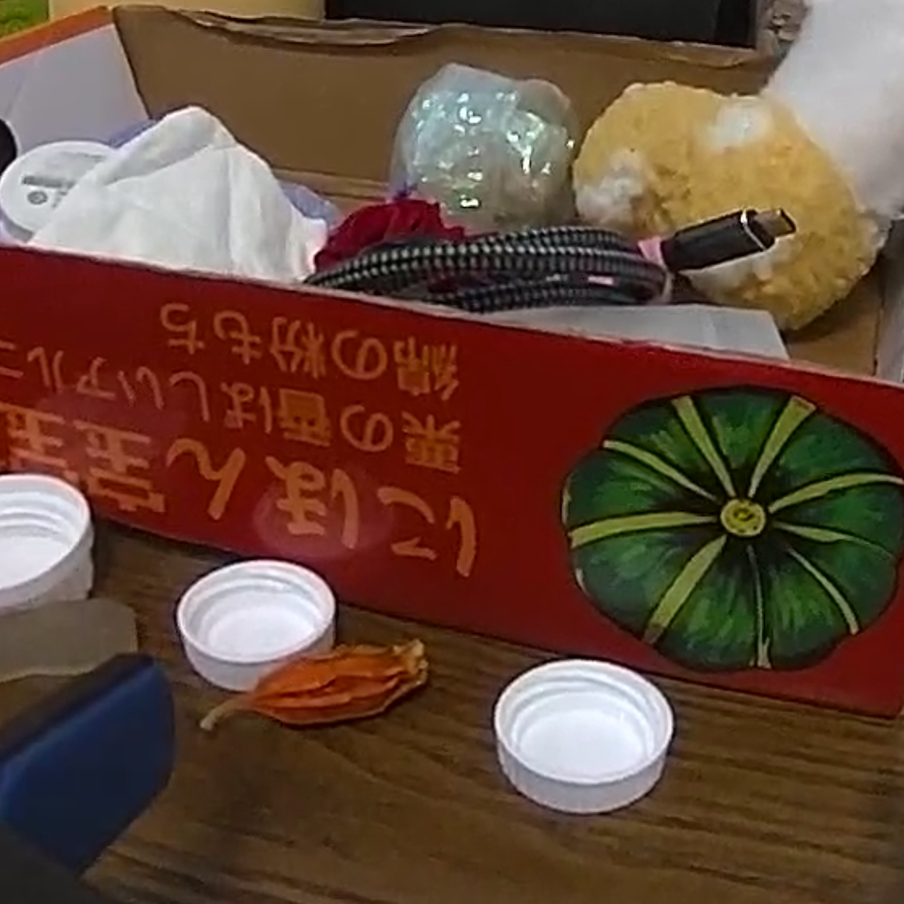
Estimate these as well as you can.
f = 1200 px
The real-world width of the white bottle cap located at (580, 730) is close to 2.9 cm.
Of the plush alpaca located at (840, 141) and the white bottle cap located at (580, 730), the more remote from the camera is the plush alpaca.
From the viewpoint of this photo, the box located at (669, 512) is 20.2 cm away.
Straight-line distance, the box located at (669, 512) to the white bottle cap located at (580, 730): 4.0 cm.
